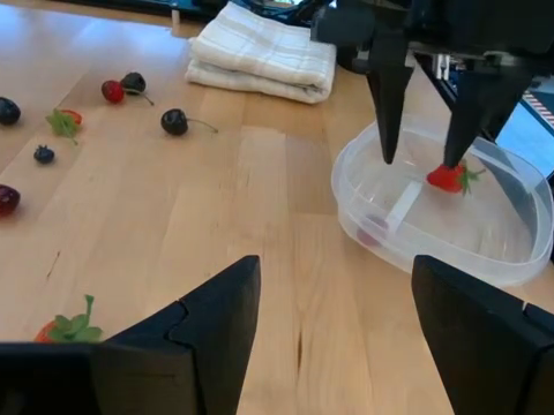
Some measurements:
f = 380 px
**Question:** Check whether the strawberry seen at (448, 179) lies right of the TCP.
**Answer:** yes

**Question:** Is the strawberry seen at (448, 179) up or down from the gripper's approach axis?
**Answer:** down

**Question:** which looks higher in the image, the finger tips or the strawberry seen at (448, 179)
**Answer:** the strawberry seen at (448, 179)

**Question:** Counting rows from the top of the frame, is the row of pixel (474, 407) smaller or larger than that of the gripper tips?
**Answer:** larger

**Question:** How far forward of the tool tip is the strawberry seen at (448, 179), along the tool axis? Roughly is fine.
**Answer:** 0.26 m

